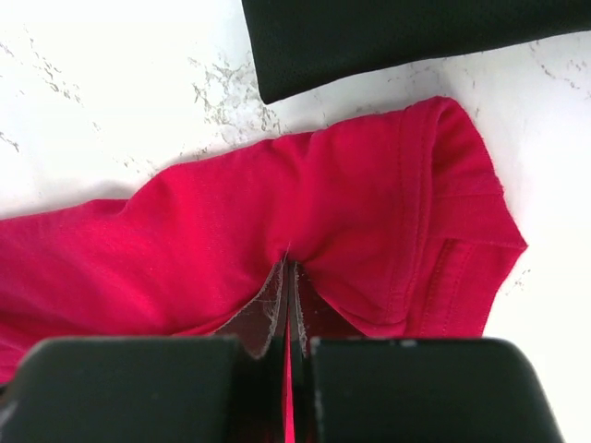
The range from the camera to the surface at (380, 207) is 13.0cm.
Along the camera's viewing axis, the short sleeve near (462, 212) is 12.3cm out.
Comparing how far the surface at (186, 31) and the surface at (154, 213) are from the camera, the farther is the surface at (154, 213).
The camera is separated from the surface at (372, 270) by 13.7cm.
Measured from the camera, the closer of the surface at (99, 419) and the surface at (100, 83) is the surface at (99, 419).
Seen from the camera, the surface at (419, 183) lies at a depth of 12.1cm.
